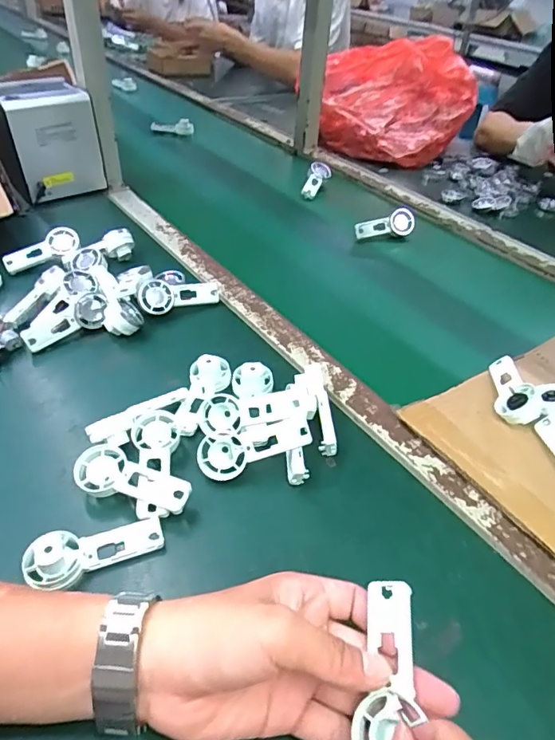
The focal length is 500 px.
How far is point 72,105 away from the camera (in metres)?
0.730

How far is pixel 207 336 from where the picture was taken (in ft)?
1.827

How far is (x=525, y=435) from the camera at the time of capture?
452 mm

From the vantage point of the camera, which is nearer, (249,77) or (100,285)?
(100,285)

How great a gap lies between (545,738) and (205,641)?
0.214 meters

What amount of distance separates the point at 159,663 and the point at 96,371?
1.118 ft

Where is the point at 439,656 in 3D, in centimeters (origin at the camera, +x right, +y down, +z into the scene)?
(10.5, 18.5, 32.1)

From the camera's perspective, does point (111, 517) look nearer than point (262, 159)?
Yes

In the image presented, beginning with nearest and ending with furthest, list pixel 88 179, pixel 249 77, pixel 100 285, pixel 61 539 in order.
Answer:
pixel 61 539 → pixel 100 285 → pixel 88 179 → pixel 249 77

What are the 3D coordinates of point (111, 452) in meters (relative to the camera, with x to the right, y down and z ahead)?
(-0.135, 0.067, 0.402)

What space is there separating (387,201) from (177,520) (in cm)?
75.0

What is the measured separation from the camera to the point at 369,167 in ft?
3.396

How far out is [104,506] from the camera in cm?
39.7

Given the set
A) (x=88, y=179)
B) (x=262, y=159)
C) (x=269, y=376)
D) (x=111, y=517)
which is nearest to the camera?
(x=111, y=517)

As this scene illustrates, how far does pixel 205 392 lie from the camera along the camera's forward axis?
479mm

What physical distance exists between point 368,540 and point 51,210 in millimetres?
698

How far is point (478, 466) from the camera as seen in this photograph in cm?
42.2

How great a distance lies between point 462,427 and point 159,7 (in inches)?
102.79

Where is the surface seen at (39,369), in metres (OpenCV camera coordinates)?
(-0.247, 0.000, 0.516)

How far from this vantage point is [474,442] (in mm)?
443

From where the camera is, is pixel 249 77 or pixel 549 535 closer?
pixel 549 535

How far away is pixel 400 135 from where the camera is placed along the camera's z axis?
3.379 ft

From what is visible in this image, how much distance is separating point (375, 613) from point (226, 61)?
191.2cm
